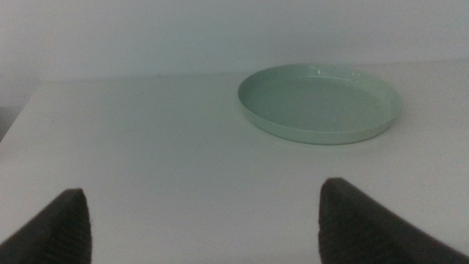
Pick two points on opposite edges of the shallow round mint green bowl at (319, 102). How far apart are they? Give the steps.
Actual size ≈ 18.7 cm
Edges: (237, 100), (401, 108)
Apparent size = √((401 - 237)² + (108 - 100)²) = 164 px
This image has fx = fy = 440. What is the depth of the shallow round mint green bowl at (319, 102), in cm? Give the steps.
Distance = focal length · actual size / apparent size = 440 · 18.7 / 164 = 50.2 cm
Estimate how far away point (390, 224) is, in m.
0.090
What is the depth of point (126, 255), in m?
0.342
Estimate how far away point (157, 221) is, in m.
0.375
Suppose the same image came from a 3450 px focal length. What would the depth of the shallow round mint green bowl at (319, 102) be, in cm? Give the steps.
Distance = focal length · actual size / apparent size = 3450 · 18.7 / 164 = 393.4 cm
